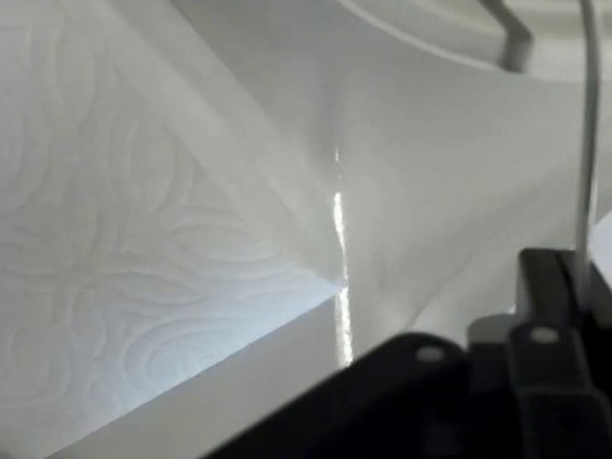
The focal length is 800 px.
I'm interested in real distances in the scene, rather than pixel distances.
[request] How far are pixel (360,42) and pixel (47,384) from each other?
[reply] 13.6 centimetres
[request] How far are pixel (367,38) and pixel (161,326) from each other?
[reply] 9.4 centimetres
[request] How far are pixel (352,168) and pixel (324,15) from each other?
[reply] 4.3 centimetres
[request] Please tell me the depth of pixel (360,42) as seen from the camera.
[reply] 20.1 centimetres
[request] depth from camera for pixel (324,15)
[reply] 19.8 centimetres
